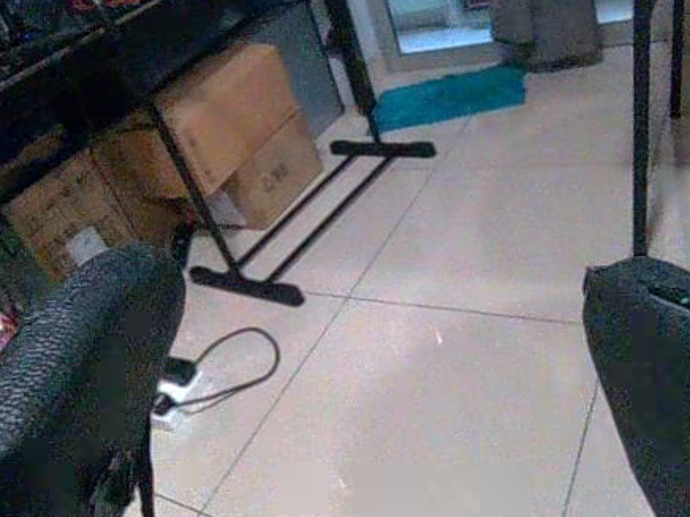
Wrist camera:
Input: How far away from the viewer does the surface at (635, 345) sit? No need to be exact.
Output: 3 inches
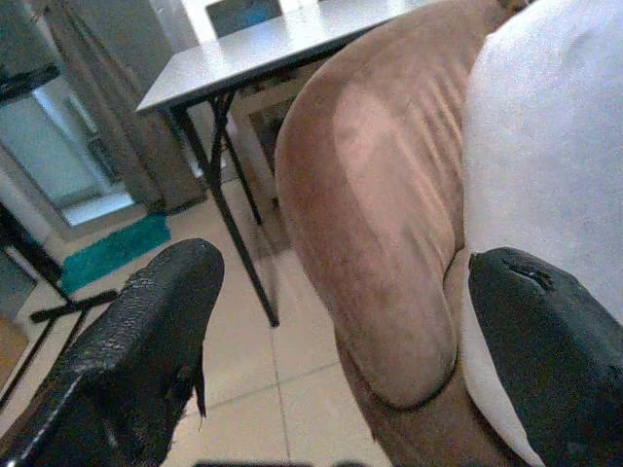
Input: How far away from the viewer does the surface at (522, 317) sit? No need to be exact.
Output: 3 inches
